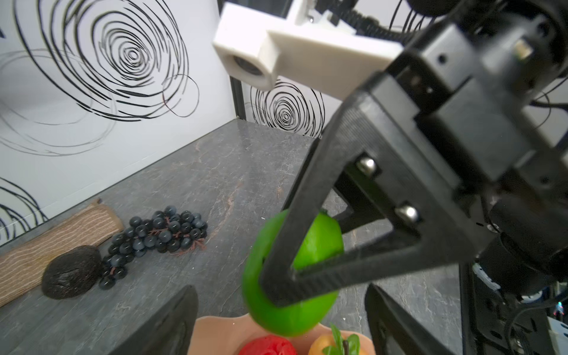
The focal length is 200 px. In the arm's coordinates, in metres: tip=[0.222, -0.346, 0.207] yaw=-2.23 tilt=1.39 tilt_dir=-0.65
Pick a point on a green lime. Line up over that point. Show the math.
Green lime: at (292, 307)
Where the gripper would land: (280, 295)
Offset right in the picture: about 0.005 m
Offset up in the picture: about -0.006 m
Picture right, in the arm's axes = (cos(yaw), sin(yaw)) = (cos(-2.23), sin(-2.23)) = (-0.612, -0.790)
Picture up, in the arm's axes = (-sin(yaw), cos(yaw)) = (0.790, -0.612)
Move = offset right * picture right + offset up * picture up = 0.005 * (-0.612, -0.790) + (-0.006) * (0.790, -0.612) = (-0.008, 0.000) m
New position = tip + move = (0.222, -0.346) + (-0.008, 0.000) = (0.214, -0.346) m
Distance to move = sqrt((-0.008)^2 + 0.000^2) = 0.008 m
Lined up before moving (within 0.02 m)? 0.008 < 0.02, so yes
